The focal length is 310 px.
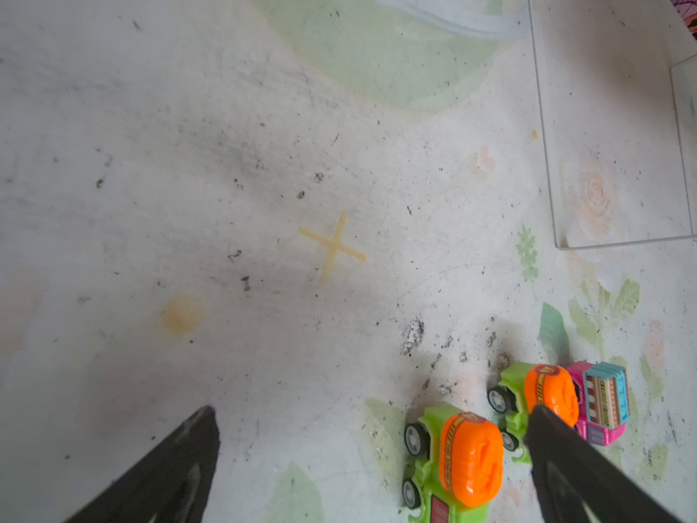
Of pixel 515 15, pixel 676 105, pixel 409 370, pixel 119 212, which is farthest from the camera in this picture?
pixel 676 105

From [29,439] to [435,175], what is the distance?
0.181 m

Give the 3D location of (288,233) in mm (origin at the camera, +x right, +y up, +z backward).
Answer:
(-24, 11, -134)

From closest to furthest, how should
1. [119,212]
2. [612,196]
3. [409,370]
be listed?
[119,212], [409,370], [612,196]

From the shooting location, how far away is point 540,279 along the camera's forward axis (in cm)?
20.7

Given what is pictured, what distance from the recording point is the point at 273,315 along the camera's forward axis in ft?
0.427

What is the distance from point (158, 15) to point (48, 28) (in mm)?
32

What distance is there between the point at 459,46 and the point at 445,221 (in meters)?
0.106

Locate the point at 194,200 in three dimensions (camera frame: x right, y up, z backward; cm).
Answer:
(-5.6, 2.1, -12.0)

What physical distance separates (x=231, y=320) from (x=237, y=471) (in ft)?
0.166

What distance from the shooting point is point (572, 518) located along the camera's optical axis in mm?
78

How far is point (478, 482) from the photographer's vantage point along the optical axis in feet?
0.407

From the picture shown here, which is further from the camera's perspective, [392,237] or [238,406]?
[392,237]

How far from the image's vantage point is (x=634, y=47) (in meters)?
0.303

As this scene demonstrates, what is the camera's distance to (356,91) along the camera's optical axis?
0.153 meters

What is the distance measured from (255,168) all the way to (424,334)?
0.356ft

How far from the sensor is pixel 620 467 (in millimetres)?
237

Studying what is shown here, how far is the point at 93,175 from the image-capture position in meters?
0.109

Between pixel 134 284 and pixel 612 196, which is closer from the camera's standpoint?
pixel 134 284

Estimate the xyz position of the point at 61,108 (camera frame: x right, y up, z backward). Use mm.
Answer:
(-90, 46, -106)

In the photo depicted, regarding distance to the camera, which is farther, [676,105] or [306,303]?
[676,105]

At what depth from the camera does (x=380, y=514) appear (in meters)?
0.146

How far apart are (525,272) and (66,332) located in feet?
0.736
